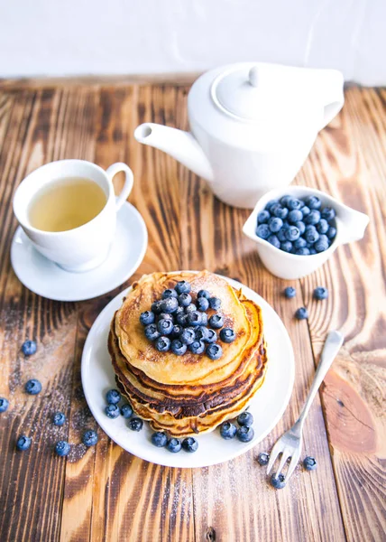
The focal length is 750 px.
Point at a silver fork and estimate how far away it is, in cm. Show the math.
Pixel: (296, 431)
Edge pixels: (276, 476), (337, 331)
Apparent size = √((337 − 276)² + (476 − 331)²) = 157 px
Real size ≈ 14.4 cm
Distance from the camera = focal length × real size / apparent size = 750 × 14.4 / 157 = 68.8 cm
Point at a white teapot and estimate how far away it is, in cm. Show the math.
Pixel: (250, 126)
Edge pixels: (176, 158), (342, 88)
Apparent size = √((342 − 176)² + (158 − 88)²) = 180 px
Real size ≈ 18.3 cm
Distance from the camera = focal length × real size / apparent size = 750 × 18.3 / 180 = 76.2 cm
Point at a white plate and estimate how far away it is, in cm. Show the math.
Pixel: (207, 442)
Edge pixels: (85, 395), (290, 389)
Apparent size = √((290 − 85)² + (395 − 389)²) = 205 px
Real size ≈ 18.9 cm
Distance from the camera = focal length × real size / apparent size = 750 × 18.9 / 205 = 69.1 cm
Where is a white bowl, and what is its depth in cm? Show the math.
Pixel: (313, 261)
Edge pixels: (257, 248), (367, 216)
Apparent size = √((367 − 257)² + (248 − 216)²) = 115 px
Real size ≈ 11.7 cm
Distance from the camera = focal length × real size / apparent size = 750 × 11.7 / 115 = 76.3 cm
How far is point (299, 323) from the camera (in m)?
0.76
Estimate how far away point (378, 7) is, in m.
0.93
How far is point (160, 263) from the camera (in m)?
0.81
